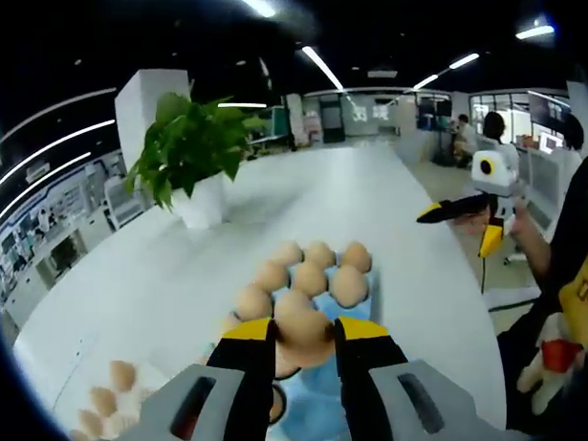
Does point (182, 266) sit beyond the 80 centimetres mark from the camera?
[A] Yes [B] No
[B]
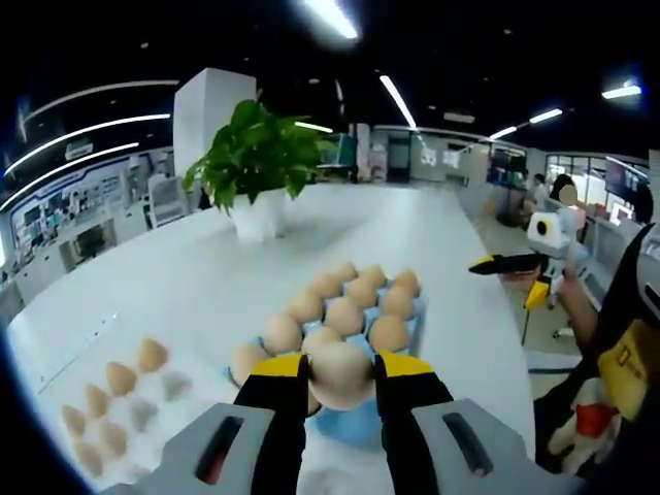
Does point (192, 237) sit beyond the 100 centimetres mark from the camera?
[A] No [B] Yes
[A]
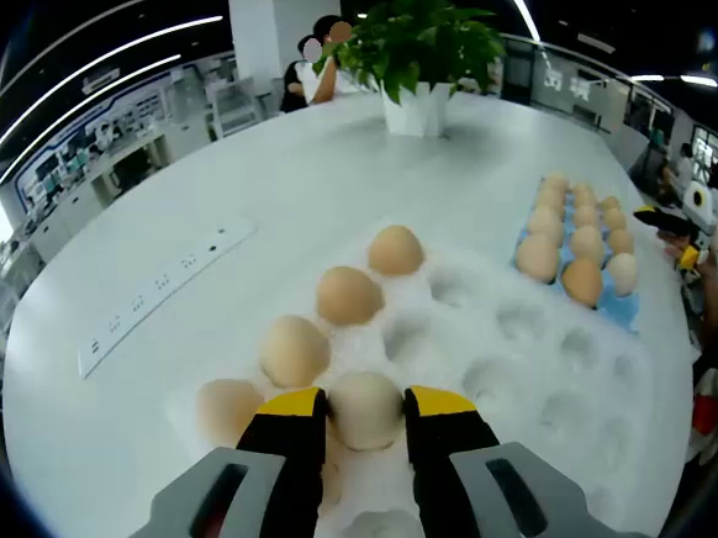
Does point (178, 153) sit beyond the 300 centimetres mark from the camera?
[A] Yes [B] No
[B]
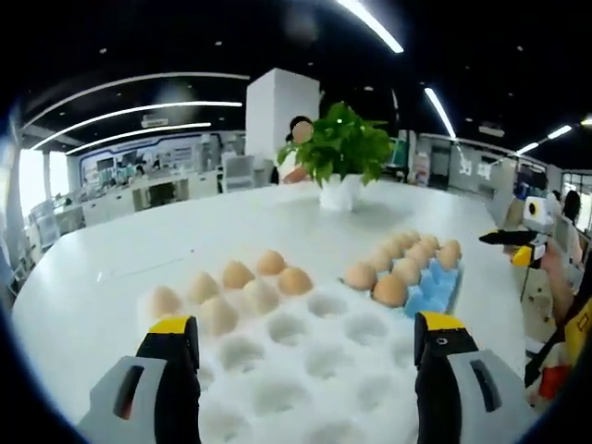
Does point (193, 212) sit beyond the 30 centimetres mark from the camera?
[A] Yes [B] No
[A]
